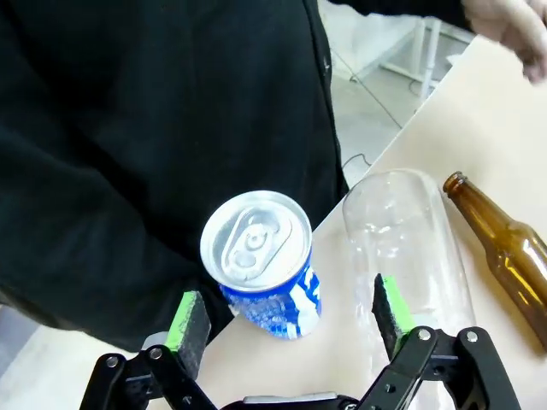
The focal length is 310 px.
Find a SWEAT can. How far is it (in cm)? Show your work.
Position in the image: (255, 247)
Edge pixels: (210, 274), (309, 259)
Apparent size = √((309 - 210)² + (274 - 259)²) = 100 px
Real size ≈ 4.4 cm
Distance from the camera = focal length · real size / apparent size = 310 · 4.4 / 100 = 13.6 cm
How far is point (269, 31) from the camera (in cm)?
18.4
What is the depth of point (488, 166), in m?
0.291
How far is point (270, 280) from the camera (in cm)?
13.0
